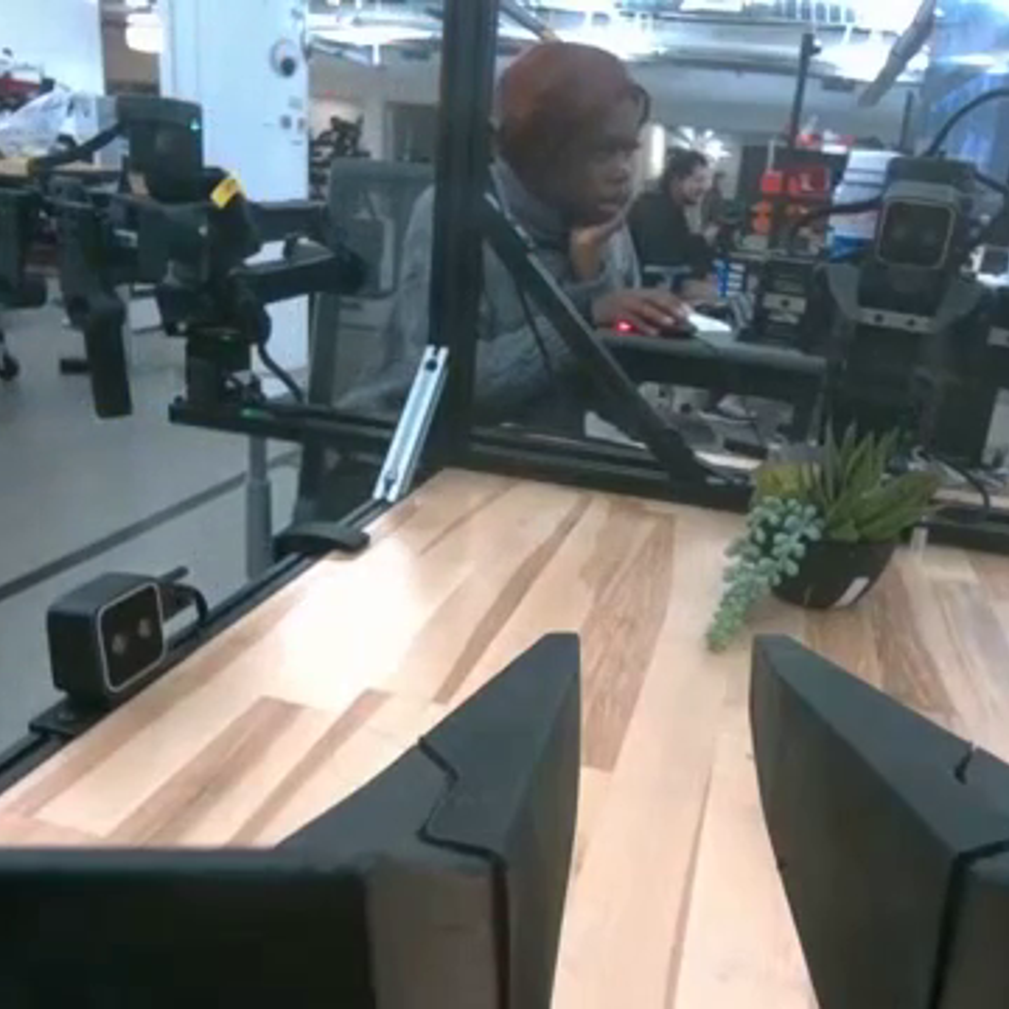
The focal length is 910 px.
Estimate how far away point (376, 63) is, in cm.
414.5
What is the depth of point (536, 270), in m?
0.772
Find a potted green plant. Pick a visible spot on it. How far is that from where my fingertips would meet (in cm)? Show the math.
Where the fingertips would meet: pixel (670, 666), depth ≈ 10.9 cm
Potted green plant: pixel (836, 508), depth ≈ 57.5 cm
Forward = object depth − fingertip depth = 57.5 − 10.9 = 46.6 cm
Right of the fingertips ≈ 15.0 cm
Down from the fingertips ≈ -2.0 cm
Straight-line distance = √(forward² + right² + down²) = √(46.6² + 15.0² + (-2.0)²) = 49.0 cm
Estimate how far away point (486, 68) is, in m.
0.724
